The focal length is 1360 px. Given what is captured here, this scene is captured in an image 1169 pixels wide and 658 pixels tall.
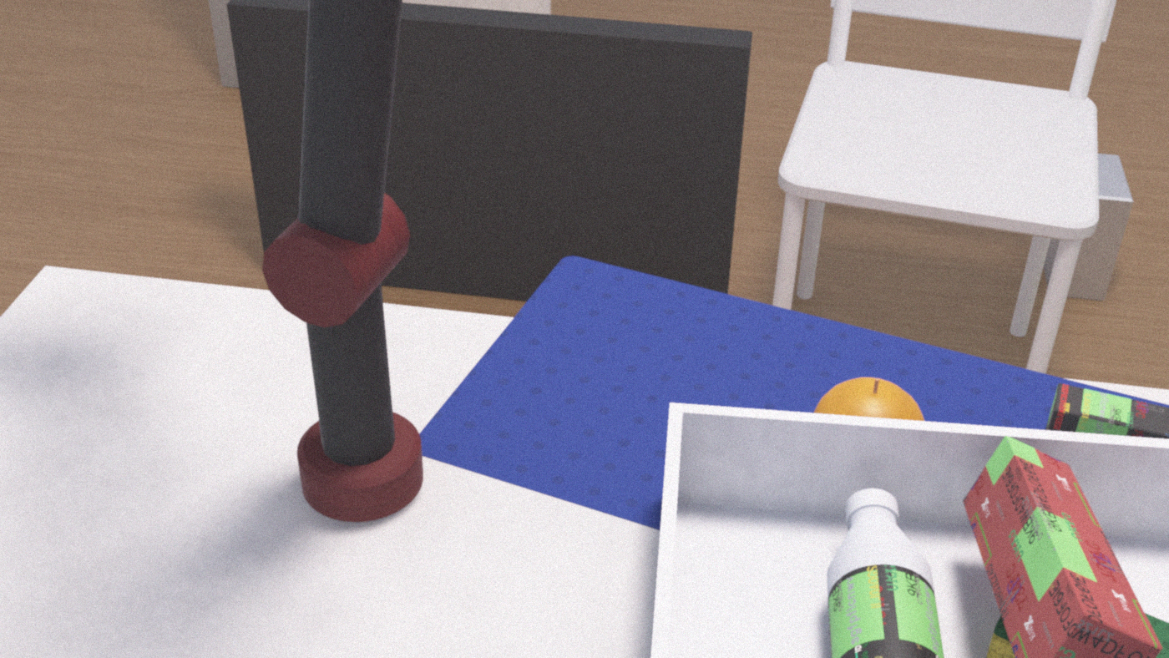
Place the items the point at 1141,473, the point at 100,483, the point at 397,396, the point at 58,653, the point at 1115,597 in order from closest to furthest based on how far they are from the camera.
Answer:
the point at 1115,597 → the point at 58,653 → the point at 1141,473 → the point at 100,483 → the point at 397,396

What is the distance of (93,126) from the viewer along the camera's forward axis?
296.8cm

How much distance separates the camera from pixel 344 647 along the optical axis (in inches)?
29.26

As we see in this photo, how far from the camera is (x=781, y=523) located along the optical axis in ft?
2.69

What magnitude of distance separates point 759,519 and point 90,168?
2.34 meters

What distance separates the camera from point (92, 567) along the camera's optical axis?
788 millimetres

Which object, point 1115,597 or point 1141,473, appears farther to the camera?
point 1141,473

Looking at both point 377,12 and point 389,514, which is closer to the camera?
point 377,12

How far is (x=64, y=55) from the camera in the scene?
325.2 cm

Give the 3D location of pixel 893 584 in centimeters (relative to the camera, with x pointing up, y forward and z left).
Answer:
(-13.3, 70.5, -16.0)

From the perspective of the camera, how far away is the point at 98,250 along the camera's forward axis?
257.3 cm

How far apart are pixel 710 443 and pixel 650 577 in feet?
0.28

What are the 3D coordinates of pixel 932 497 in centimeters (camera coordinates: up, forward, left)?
(-10.1, 81.1, -20.8)

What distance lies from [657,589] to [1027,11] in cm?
165.8

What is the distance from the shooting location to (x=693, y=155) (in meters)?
2.22

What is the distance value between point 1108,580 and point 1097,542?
0.04 meters

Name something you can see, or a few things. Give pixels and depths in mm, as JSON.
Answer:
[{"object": "bottle", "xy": [880, 587], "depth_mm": 704}]

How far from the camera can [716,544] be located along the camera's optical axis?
0.81m
